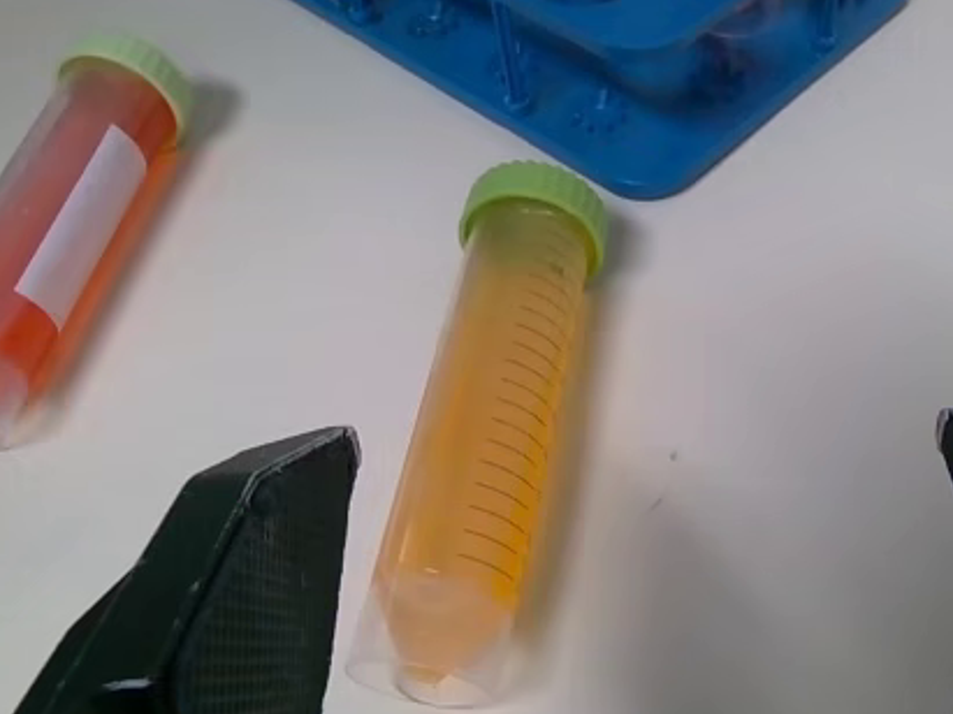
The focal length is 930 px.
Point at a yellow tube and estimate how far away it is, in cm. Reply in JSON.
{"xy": [488, 441], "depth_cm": 17.3}
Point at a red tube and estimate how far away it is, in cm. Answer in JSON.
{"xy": [42, 239], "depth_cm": 21.6}
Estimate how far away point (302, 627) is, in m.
0.08
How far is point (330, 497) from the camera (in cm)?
9.6
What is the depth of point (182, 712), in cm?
6.1
